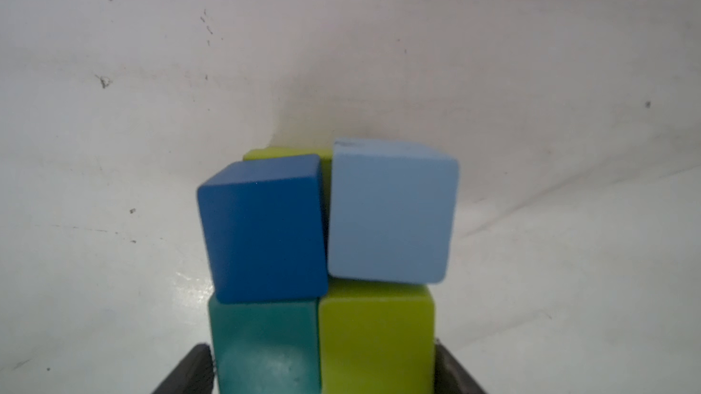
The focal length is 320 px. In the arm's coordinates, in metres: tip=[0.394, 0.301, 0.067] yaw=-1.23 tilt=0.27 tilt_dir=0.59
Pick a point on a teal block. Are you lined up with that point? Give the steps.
Teal block: pixel (266, 334)
Going straight down, the gripper lands at: (313, 362)
Error right in the picture ≈ -0.012 m
Error up in the picture ≈ 0.013 m
Picture right, in the arm's axes = (cos(yaw), sin(yaw)) = (cos(-1.23), sin(-1.23)) = (0.334, -0.942)
Picture up, in the arm's axes = (-sin(yaw), cos(yaw)) = (0.942, 0.334)
Move = error right · picture right + error up · picture up = -0.012 · (0.334, -0.942) + 0.013 · (0.942, 0.334) = (0.008, 0.016) m
Goal = tip + move = (0.394, 0.301) + (0.008, 0.016) = (0.402, 0.317) m
Distance to move = √(0.008² + 0.016²) = 0.018 m
Lined up (within 0.02 m)? 0.018 < 0.02, so yes
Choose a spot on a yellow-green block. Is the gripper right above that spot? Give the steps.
Yellow-green block: pixel (376, 319)
Going straight down, the gripper lands at: (313, 362)
Error right in the picture ≈ 0.017 m
Error up in the picture ≈ 0.020 m
Picture right, in the arm's axes = (cos(yaw), sin(yaw)) = (cos(-1.23), sin(-1.23)) = (0.334, -0.942)
Picture up, in the arm's axes = (-sin(yaw), cos(yaw)) = (0.942, 0.334)
Move = error right · picture right + error up · picture up = 0.017 · (0.334, -0.942) + 0.020 · (0.942, 0.334) = (0.025, -0.009) m
Goal = tip + move = (0.394, 0.301) + (0.025, -0.009) = (0.419, 0.292) m
Distance to move = √(0.025² + (-0.009)²) = 0.027 m
Lined up (within 0.02 m)? 0.027 ≥ 0.02, so no
